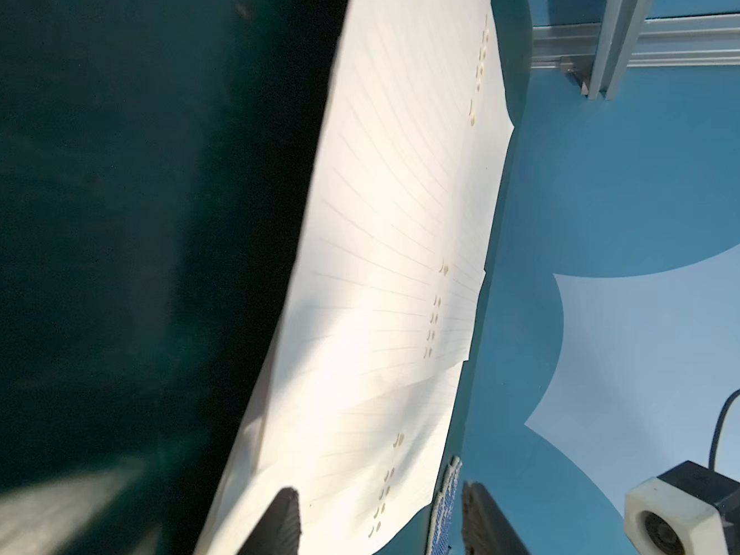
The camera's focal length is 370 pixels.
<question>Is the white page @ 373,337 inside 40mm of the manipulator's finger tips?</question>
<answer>no</answer>
